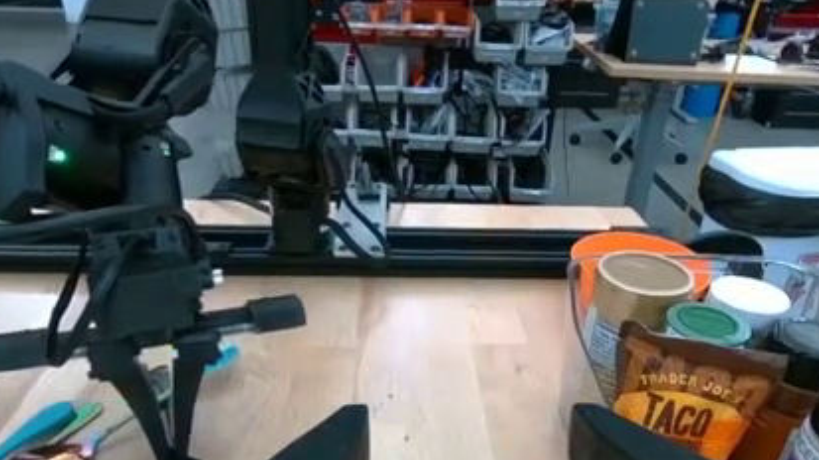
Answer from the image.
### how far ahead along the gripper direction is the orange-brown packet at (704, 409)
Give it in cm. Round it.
19

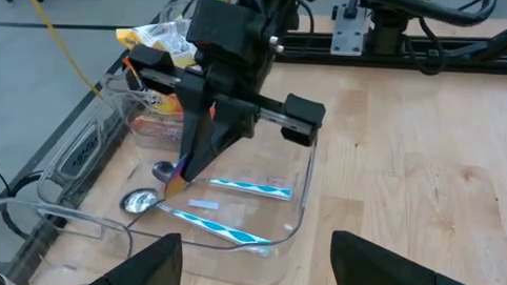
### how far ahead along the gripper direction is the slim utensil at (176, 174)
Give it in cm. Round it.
19

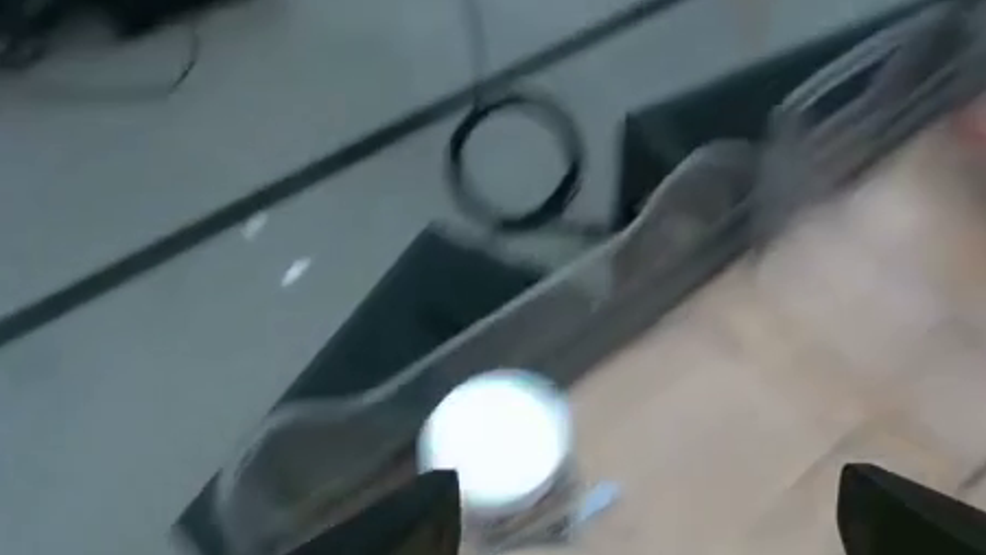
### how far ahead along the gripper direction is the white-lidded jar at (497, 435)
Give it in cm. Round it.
11

